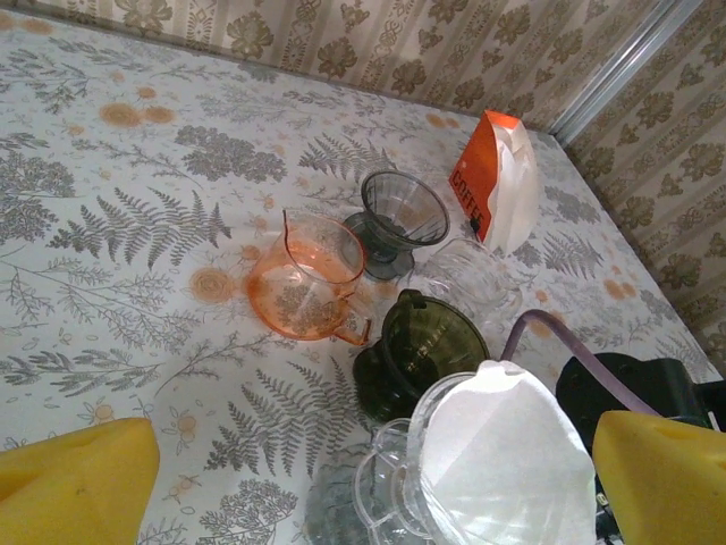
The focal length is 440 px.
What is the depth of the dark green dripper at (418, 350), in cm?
40.4
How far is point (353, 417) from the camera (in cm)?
39.8
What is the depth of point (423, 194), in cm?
50.7
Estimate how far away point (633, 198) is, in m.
0.875
